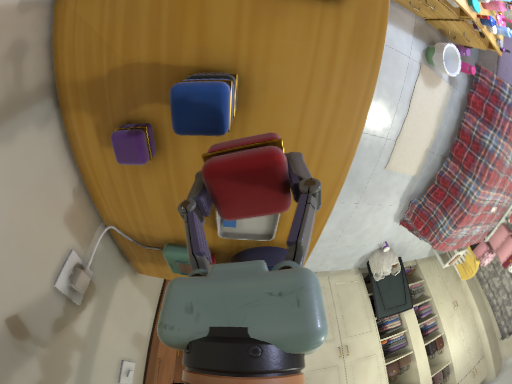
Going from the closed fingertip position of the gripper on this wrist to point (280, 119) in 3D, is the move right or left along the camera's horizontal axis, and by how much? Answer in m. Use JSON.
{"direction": "right", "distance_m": 0.034}

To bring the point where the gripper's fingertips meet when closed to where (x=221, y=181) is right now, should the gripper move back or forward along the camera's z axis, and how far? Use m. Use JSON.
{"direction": "back", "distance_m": 0.020}

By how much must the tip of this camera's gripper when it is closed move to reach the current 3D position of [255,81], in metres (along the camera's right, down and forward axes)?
(0.004, -0.115, 0.063)

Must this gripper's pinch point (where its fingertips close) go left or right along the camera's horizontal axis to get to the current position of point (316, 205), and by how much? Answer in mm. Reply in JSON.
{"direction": "right", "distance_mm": 36}

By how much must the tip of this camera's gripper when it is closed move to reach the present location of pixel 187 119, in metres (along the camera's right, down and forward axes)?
(-0.052, -0.051, 0.016)

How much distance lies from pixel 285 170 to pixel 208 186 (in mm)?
46

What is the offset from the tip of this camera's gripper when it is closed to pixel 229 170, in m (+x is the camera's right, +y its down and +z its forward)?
(-0.010, -0.003, -0.023)

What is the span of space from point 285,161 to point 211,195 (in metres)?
0.049

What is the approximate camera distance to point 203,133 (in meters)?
0.155

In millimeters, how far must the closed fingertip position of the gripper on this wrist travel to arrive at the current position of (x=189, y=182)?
177

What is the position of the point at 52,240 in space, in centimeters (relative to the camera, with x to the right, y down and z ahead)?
(-34.0, 8.1, 18.9)

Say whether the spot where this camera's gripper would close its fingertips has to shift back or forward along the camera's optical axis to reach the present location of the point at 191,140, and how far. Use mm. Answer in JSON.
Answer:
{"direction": "forward", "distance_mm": 108}

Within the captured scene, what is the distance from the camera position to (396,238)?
186.7 centimetres

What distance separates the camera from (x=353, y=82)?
0.613 ft

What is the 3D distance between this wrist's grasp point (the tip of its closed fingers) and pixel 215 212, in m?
0.202

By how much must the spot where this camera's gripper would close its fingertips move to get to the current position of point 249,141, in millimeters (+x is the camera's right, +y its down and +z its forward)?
(1, -24, -9)

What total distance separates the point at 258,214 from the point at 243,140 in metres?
0.049

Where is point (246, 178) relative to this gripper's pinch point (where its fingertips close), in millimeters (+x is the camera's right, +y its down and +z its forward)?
(-1, 1, -21)

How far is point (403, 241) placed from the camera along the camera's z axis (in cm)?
192.5

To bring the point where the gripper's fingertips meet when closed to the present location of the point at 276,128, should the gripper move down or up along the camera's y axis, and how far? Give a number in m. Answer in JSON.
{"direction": "up", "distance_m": 0.069}
